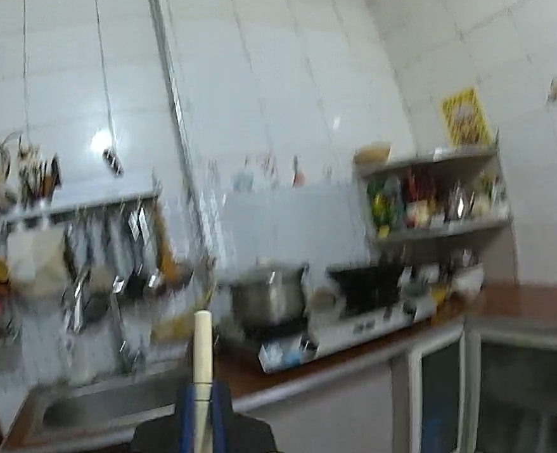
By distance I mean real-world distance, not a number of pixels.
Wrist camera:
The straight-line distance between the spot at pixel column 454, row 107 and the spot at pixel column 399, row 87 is 0.42m.
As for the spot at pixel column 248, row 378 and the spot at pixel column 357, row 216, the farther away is the spot at pixel column 357, row 216.
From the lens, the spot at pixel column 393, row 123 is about 2.09m away.
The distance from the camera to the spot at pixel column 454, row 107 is 1.85m.
